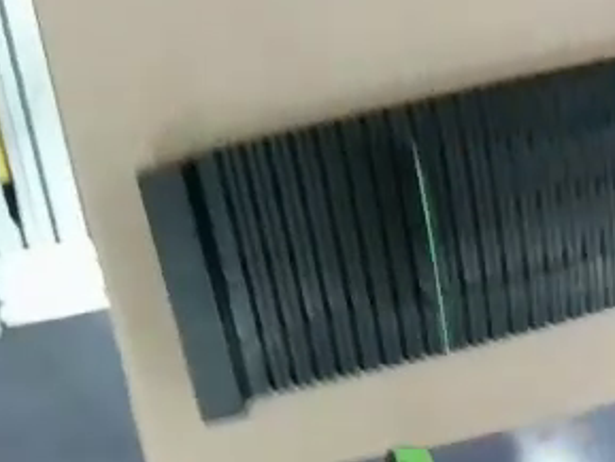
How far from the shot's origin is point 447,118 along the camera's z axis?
49.4 cm

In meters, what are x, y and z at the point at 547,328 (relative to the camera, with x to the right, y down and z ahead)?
(0.185, 0.072, 0.561)

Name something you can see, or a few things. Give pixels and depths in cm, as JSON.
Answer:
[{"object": "long black slotted rack", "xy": [588, 207], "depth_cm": 52.3}]

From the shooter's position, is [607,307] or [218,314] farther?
[607,307]

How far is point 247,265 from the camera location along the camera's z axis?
501 mm

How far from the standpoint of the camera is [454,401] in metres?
0.57

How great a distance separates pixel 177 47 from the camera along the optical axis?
48.2 centimetres

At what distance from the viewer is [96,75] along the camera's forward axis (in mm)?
479

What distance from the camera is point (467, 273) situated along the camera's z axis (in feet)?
1.72

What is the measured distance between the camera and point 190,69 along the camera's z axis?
486mm

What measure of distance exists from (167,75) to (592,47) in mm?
302

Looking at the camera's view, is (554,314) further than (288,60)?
Yes

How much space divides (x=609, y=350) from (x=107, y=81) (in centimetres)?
42.9

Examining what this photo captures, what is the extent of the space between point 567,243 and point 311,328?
19.3cm

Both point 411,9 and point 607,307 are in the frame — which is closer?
point 411,9

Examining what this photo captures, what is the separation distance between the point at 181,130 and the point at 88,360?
105.3 cm

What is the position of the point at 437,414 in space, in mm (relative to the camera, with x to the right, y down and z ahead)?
(102, 138, 569)

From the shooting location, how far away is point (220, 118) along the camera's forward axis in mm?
496
